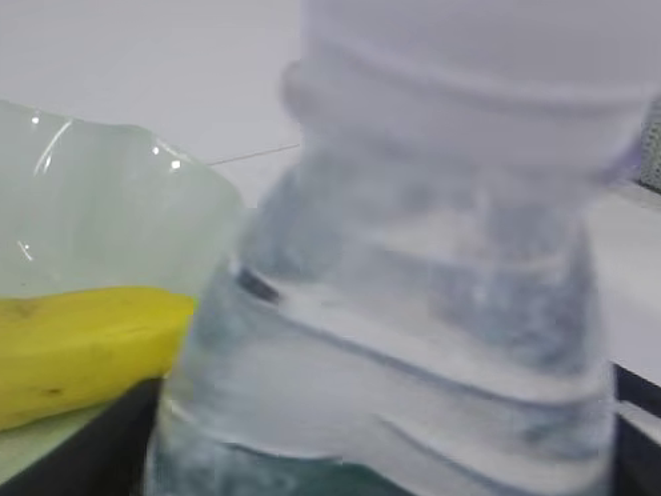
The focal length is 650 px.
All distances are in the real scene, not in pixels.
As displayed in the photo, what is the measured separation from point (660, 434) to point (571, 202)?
18.9cm

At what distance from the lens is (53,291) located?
26.4 cm

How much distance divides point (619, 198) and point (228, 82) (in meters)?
0.29

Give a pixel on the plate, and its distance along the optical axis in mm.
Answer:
(23, 151), 279 mm

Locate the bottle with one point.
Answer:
(423,352)

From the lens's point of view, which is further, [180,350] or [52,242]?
[52,242]

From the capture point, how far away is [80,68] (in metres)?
0.47

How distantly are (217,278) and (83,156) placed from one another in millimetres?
83

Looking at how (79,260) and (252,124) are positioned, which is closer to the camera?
(79,260)

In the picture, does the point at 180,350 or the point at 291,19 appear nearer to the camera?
the point at 180,350

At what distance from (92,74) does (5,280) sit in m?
0.24

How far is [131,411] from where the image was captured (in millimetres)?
103

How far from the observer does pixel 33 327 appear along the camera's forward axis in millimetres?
200

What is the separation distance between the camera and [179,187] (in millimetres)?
265

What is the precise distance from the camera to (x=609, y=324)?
0.997 ft

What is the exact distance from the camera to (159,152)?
0.27 meters

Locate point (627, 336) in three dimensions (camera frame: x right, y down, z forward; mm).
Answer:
(135, 40, 298)

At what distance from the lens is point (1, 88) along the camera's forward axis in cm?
42.4

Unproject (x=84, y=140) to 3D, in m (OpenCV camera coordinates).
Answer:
(-0.104, -0.045, 0.281)
